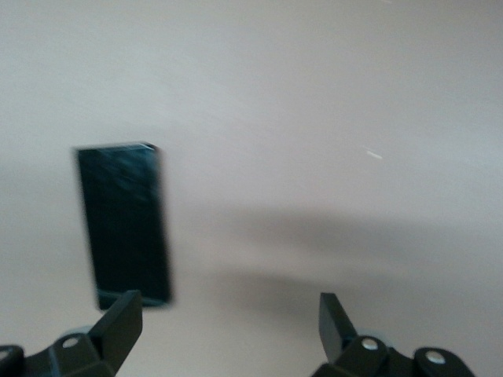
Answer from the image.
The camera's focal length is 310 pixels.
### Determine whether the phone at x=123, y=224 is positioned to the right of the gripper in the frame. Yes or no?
No.

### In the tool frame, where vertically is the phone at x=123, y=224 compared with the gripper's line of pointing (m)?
Up by 0.013 meters.

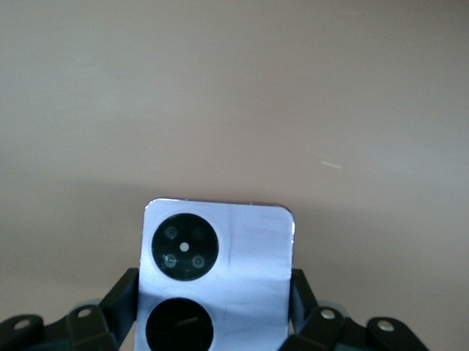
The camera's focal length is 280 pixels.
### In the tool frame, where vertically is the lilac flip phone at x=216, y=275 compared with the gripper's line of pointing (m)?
Up by 0.012 meters.

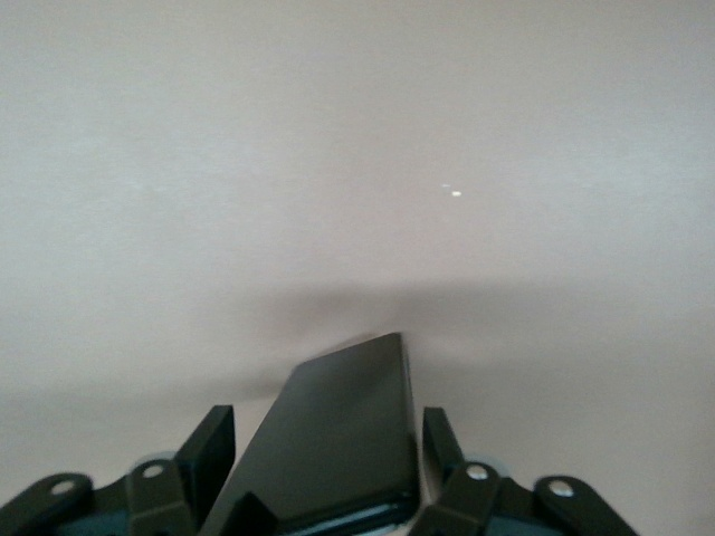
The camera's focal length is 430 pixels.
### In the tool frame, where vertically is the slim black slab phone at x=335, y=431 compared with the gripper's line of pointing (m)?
Down by 0.011 meters.

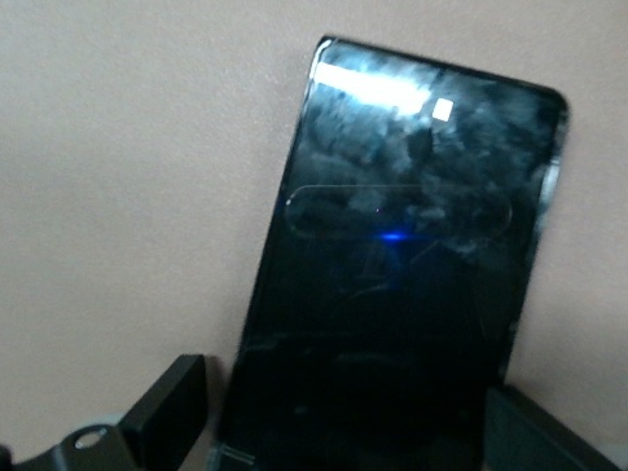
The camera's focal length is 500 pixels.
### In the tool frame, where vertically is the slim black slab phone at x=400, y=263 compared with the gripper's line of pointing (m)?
Up by 0.043 meters.

